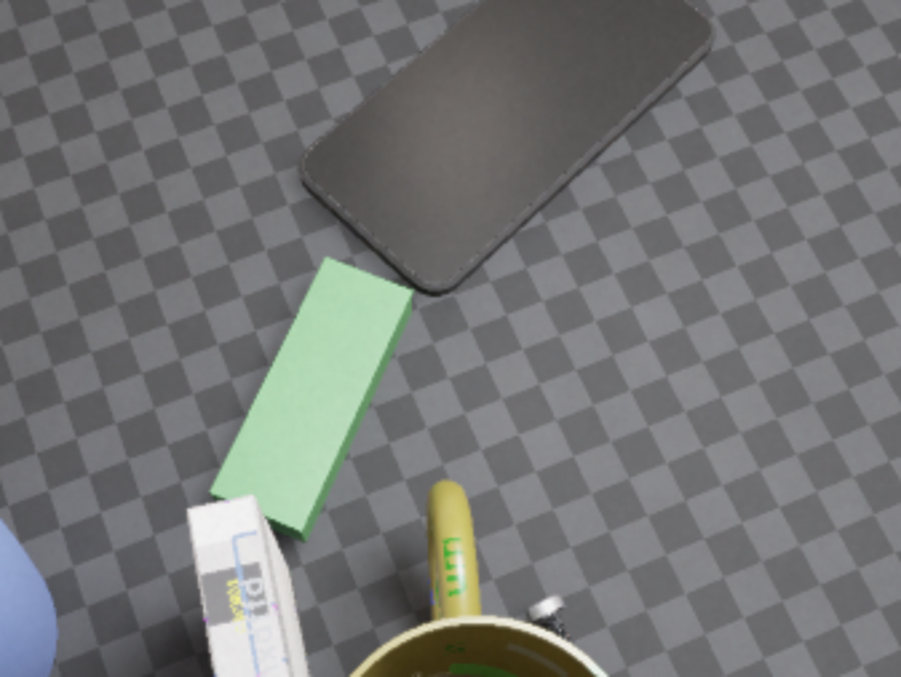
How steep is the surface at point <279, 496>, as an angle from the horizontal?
approx. 0°

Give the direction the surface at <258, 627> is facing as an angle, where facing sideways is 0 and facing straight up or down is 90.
approx. 90°

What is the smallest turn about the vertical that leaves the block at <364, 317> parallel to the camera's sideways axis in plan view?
approx. 68°

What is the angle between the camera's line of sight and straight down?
approx. 22°

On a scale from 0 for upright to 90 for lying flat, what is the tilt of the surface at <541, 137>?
approx. 90°

